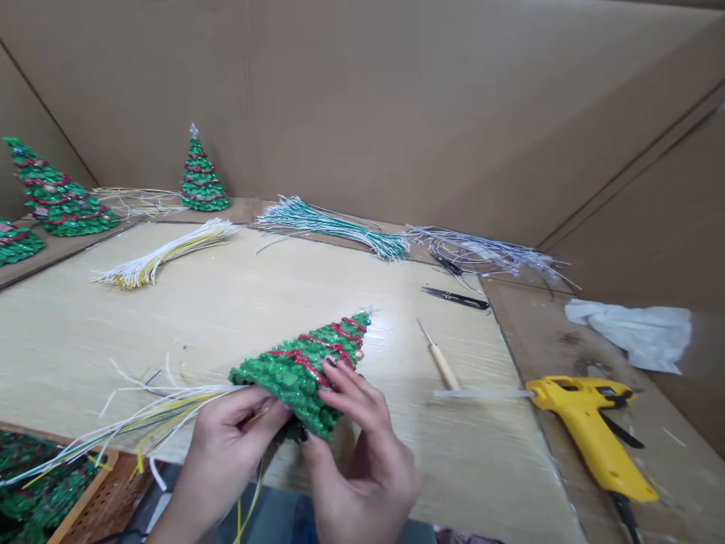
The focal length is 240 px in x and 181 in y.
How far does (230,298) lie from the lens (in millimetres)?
310

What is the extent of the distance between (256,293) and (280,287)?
1.50 inches

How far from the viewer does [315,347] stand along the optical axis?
0.206 metres

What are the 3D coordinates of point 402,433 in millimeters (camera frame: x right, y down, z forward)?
(36, 202, 230)

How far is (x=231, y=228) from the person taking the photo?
1.298ft

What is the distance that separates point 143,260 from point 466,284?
0.529 meters

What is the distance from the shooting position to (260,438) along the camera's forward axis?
0.488 feet

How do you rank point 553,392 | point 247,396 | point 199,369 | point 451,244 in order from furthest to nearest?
1. point 451,244
2. point 553,392
3. point 199,369
4. point 247,396

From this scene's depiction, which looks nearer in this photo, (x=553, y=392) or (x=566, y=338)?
(x=553, y=392)

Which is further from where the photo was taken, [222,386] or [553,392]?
[553,392]

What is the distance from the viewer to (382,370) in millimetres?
284

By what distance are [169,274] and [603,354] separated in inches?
25.03

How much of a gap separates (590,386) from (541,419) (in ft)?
0.233

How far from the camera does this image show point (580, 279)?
88.35 inches

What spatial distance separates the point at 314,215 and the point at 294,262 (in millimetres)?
191

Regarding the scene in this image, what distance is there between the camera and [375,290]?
39.8cm

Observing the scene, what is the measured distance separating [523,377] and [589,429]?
0.069m

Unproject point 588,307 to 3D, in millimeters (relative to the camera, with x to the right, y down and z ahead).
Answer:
(344, 74, 432)

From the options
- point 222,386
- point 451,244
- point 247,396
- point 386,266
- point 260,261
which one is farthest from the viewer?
point 451,244

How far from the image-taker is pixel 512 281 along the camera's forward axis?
1.641 ft

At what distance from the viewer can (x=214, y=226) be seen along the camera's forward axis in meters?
0.394

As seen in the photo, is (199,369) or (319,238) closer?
(199,369)

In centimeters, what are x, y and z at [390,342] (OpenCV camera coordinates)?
(3.4, 12.2, 31.8)
